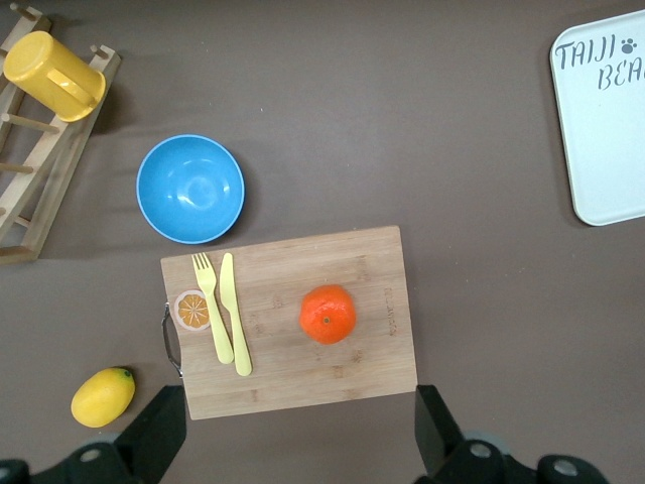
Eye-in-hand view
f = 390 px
Is this statement true or false: the smooth blue bowl located at 188,178 is larger than the orange located at 328,313 in real life?

true

To describe the orange located at 328,313 compared to the smooth blue bowl located at 188,178 in real life, which word is accurate, bigger or smaller?

smaller

